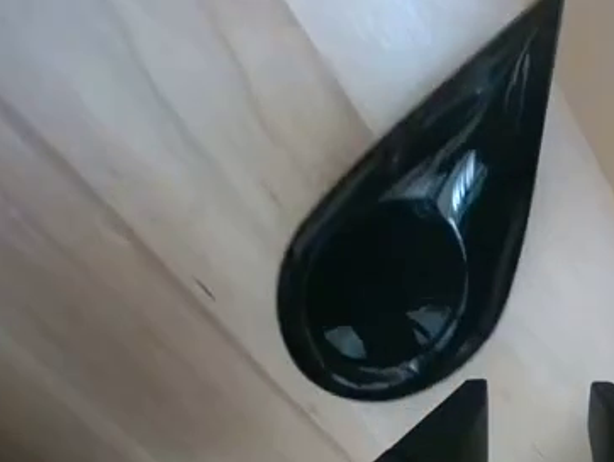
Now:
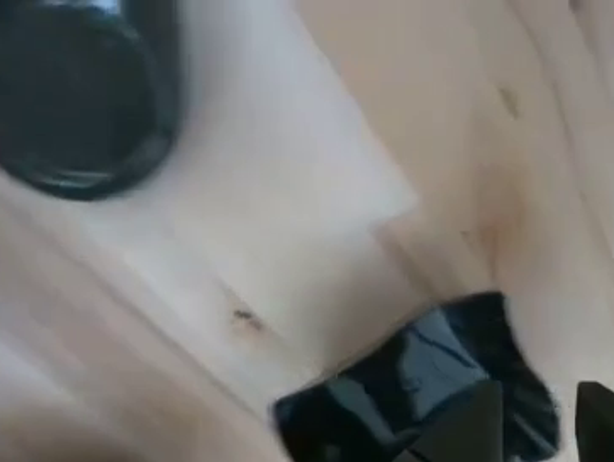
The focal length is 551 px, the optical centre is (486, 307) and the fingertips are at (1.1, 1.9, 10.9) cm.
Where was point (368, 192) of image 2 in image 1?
out of view
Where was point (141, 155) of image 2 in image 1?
[449, 352]
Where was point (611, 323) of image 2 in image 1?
out of view
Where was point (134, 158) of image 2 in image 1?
[437, 355]
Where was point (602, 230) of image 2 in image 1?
out of view
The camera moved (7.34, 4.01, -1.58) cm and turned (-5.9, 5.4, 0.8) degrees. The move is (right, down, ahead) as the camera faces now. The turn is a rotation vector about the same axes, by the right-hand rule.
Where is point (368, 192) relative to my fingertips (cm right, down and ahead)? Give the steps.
Same point in image 1: out of view, so can't triangulate
Depth ~ 18.7 cm
Right of the camera = (x - centre x) * depth / focal length = (368 - 486) * 18.7 / 551 = -4.0 cm
Down from the camera = (y - centre y) * depth / focal length = (192 - 307) * 18.7 / 551 = -3.9 cm
From the fingertips = (right, down, depth) - fingertips = (-4.0, -3.9, 18.7) - (1.1, 1.9, 10.9) = (-5.1, -5.8, 7.8) cm
Between the fingers? no
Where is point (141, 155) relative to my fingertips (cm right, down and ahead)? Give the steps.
Same point in image 1: (449, 352)
Lens distortion: small
With the camera's turn undone = (449, 352) rotated by (5.9, -5.4, -0.8) degrees = (397, 296)
Parallax in x = 397 - 141 = 256 px
Pixels from centre = 397 - 486 = -89 px
Depth = (focal length * move right - pixels from centre * move ahead) / parallax = (551 * 7.34 - (-89) * (-1.58)) / 256 = (4044.34 - 140.62) / 256 = 3903.72 / 256 = 15.2 cm
Right of the camera = (x - centre x) * depth / focal length = (141 - 486) * 15.2 / 551 = -9.5 cm
Down from the camera = (y - centre y) * depth / focal length = (155 - 307) * 15.2 / 551 = -4.2 cm
From the fingertips = (right, down, depth) - fingertips = (-9.5, -4.2, 15.2) - (1.1, 1.9, 10.9) = (-10.6, -6.1, 4.3) cm
Between the fingers? no
